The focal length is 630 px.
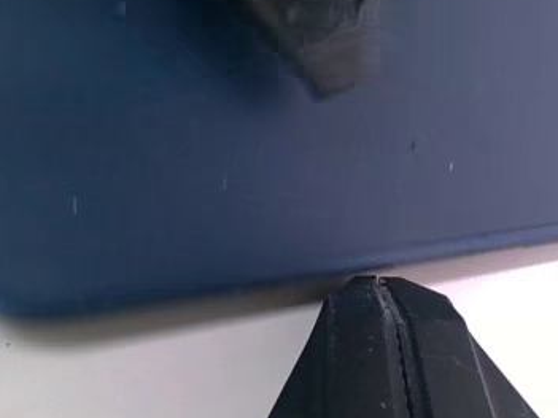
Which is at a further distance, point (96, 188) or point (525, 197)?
point (525, 197)

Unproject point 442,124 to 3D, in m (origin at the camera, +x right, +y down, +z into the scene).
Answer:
(0.029, -0.015, 0.109)

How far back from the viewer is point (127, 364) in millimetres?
93

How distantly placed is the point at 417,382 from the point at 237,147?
0.142ft

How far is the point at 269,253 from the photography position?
3.67 inches

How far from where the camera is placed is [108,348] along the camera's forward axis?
91 mm

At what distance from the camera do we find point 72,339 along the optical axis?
8.9 cm

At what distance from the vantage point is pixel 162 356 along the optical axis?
94 mm

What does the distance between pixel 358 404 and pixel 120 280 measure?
0.128ft

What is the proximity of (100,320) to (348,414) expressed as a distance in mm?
39

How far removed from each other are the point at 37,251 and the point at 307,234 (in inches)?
1.48

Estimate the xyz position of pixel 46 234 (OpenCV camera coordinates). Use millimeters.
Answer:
(-30, 3, 83)

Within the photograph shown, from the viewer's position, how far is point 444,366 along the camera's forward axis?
0.066m

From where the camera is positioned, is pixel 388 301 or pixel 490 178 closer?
pixel 388 301

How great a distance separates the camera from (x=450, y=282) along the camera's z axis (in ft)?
0.365

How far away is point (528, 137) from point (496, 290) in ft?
0.099

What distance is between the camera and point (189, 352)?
94 millimetres

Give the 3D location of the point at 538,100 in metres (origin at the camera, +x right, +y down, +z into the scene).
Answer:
(0.051, -0.021, 0.122)

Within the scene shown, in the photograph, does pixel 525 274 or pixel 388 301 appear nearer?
pixel 388 301

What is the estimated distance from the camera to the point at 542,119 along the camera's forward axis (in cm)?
12.2
